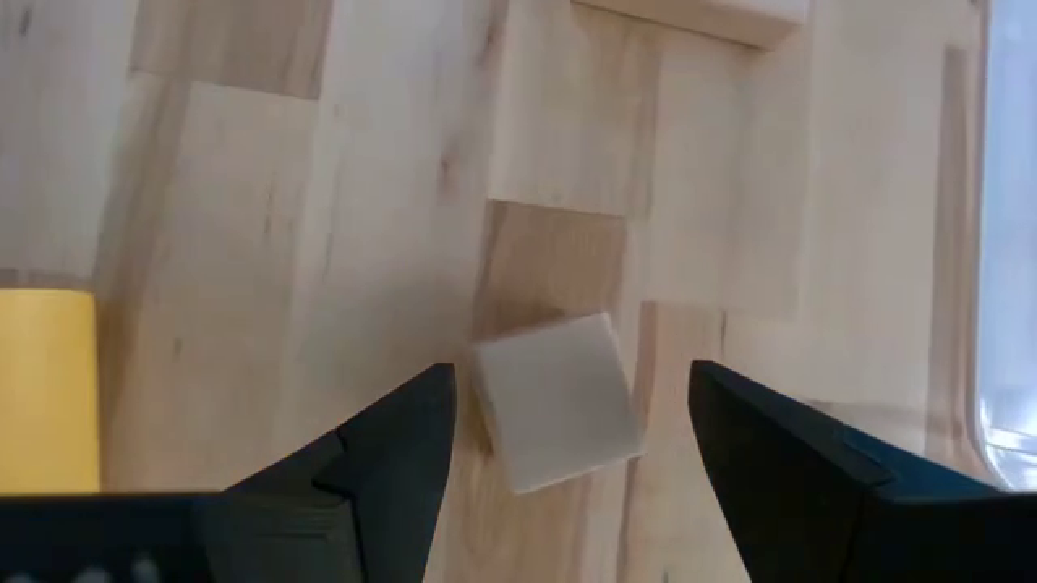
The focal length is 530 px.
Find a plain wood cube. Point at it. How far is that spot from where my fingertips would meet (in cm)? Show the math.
Where the fingertips would meet: pixel (577, 381), depth ≈ 10.9 cm
Plain wood cube: pixel (556, 395), depth ≈ 10.7 cm
Ahead = object depth − fingertip depth = 10.7 − 10.9 = -0.2 cm
Right of the fingertips ≈ -0.4 cm
Down from the fingertips ≈ 0.3 cm
Straight-line distance = √(ahead² + right² + down²) = √((-0.2)² + (-0.4)² + 0.3²) = 0.5 cm
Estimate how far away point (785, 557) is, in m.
0.074
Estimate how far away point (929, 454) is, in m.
0.154
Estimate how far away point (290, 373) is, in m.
0.125
